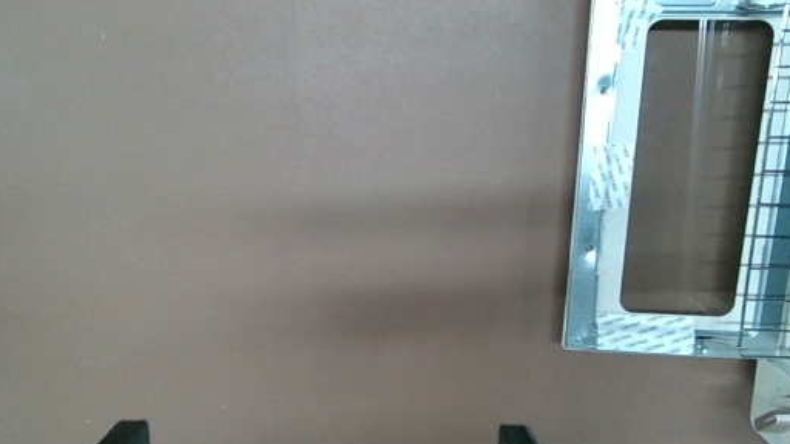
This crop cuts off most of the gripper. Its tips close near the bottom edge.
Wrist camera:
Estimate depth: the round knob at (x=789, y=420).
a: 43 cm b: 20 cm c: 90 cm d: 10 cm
a
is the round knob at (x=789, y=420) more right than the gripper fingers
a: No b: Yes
b
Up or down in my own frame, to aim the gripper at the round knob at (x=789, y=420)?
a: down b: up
a
